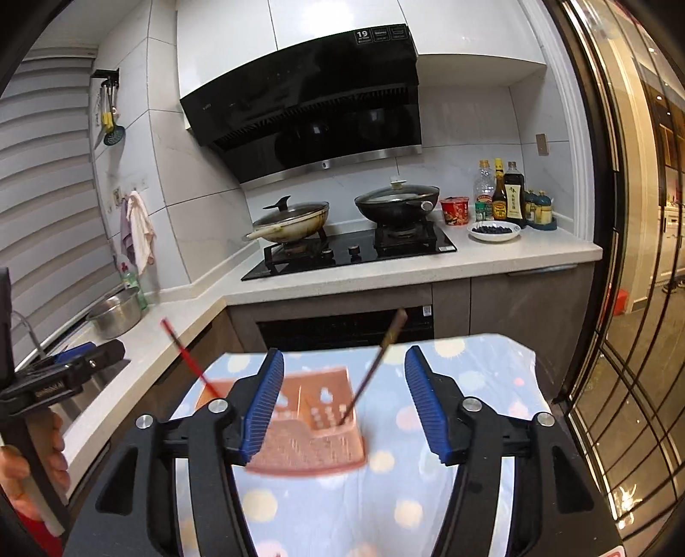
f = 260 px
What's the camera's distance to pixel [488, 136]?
97.4 cm.
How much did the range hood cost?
I can't tell its price from the photo.
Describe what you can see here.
A gripper with blue-padded jaws faces a pink basket on a cloth-covered table in a kitchen, with two lidded pans on a stove under a black range hood behind it.
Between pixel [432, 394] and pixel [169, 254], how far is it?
101.5 cm or so.
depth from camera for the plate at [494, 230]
The plate at [494, 230] sits about 81.1 cm away.
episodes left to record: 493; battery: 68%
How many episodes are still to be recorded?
There are 493 episodes left to record.
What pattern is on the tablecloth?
Pale polka dots on light blue
